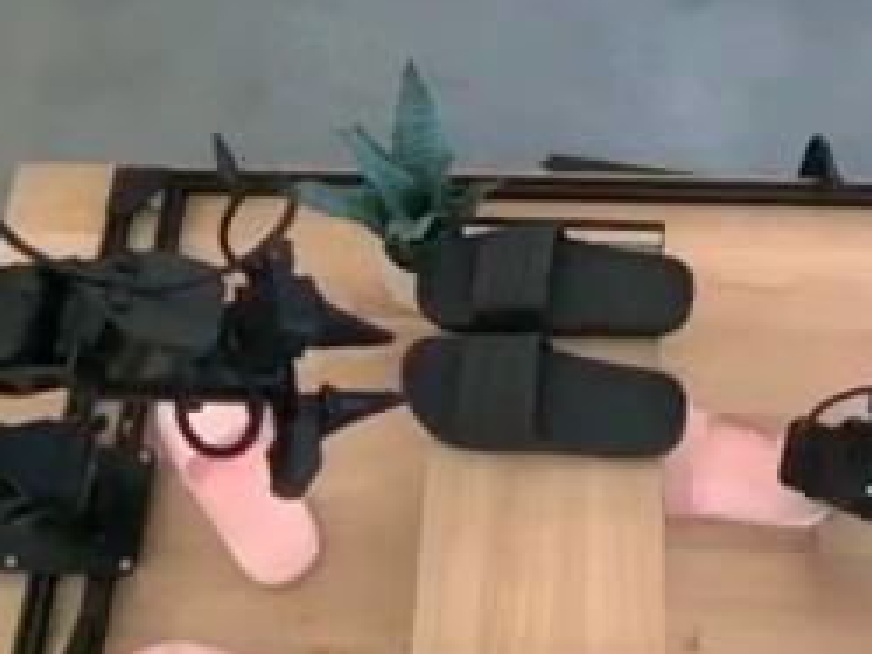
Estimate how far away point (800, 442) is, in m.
0.95
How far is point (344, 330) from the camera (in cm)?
79.5
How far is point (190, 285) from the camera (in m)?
0.64
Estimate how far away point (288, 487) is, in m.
0.72
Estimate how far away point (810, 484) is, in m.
0.95
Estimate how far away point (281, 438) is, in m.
0.71
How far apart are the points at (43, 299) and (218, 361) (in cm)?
10.9
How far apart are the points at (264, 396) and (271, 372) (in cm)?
2.9
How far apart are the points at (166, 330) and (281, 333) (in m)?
0.08
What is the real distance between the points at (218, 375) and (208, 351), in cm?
1.7
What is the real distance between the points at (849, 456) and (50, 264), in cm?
58.0
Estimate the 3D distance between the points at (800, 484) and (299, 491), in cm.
43.8
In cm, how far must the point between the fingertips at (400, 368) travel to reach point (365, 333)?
3.5
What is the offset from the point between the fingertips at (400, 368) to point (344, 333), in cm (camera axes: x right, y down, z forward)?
-3.9, -2.5, -0.6
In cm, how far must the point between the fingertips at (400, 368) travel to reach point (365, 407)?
5.1
